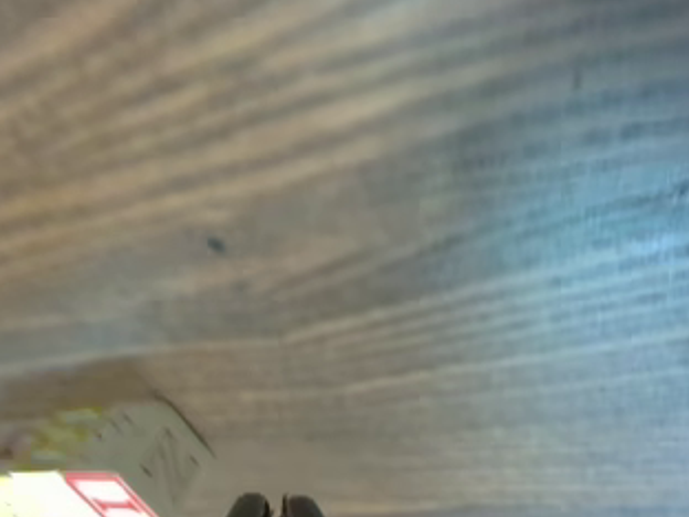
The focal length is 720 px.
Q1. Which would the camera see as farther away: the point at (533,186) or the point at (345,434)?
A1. The point at (345,434).

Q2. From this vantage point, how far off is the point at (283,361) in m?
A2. 0.190 metres.

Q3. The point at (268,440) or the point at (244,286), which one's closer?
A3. The point at (244,286).

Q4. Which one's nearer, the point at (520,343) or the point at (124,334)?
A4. The point at (520,343).

